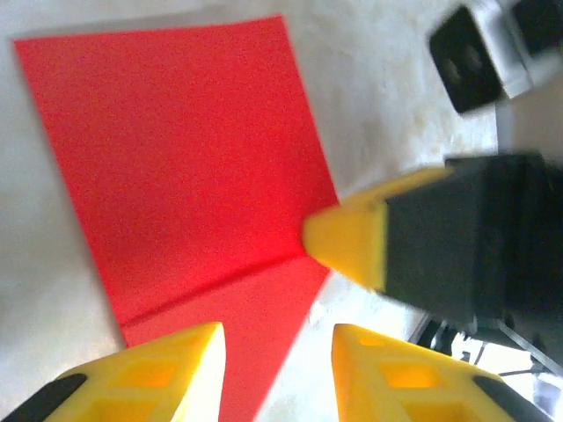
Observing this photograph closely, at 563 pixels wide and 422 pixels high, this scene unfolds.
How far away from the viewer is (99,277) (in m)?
0.12

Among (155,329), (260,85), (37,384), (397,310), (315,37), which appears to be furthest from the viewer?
(397,310)

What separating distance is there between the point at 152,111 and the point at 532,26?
13.6 cm

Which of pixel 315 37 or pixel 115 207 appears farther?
pixel 315 37

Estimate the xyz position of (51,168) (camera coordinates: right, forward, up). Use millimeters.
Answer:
(-73, 112, 15)

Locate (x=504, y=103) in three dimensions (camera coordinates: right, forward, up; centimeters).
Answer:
(8.8, 13.2, 4.3)

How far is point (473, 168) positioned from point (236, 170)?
0.301 ft

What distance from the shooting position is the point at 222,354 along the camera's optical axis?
0.09m

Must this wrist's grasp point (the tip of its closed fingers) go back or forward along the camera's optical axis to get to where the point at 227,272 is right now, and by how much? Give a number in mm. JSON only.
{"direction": "forward", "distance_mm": 56}

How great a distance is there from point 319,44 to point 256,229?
126 mm

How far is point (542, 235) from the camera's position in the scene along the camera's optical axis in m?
0.12

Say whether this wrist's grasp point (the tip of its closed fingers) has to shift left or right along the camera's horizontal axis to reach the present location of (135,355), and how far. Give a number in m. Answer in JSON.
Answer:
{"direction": "left", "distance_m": 0.030}

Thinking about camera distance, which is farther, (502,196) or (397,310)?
(397,310)

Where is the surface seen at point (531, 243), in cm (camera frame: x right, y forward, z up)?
(9.0, 12.0, -1.0)

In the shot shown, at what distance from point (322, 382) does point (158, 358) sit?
0.575 ft

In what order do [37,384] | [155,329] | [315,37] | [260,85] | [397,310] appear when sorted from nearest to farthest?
[37,384] < [155,329] < [260,85] < [315,37] < [397,310]

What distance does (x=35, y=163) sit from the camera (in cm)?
10.9

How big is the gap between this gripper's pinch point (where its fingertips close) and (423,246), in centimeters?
6.1

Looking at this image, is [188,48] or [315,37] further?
[315,37]

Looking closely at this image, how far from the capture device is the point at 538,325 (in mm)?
113

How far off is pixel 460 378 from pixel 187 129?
0.12 m

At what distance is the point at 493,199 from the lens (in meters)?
0.12

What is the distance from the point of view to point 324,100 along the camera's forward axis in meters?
0.21

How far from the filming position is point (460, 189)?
0.12 meters

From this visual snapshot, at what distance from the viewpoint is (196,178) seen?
14.2cm

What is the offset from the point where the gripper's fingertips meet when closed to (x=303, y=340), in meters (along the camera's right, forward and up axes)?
(0.016, 0.111, -0.041)

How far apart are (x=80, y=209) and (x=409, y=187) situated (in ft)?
0.38
